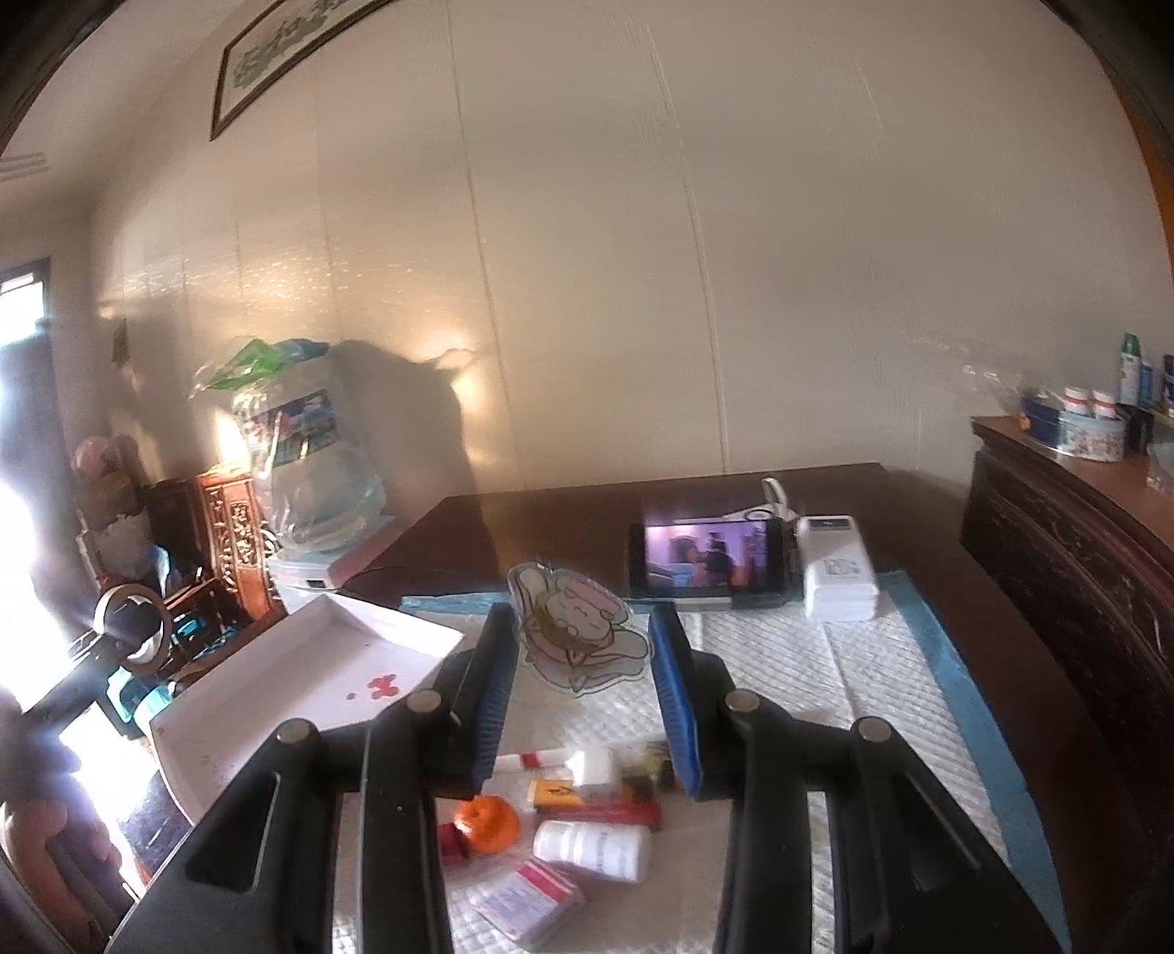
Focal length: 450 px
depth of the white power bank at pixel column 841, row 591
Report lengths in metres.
0.348
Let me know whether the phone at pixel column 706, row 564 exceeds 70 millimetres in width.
yes
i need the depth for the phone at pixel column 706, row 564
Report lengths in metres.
0.419
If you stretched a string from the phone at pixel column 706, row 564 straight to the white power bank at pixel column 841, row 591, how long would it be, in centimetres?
13.3
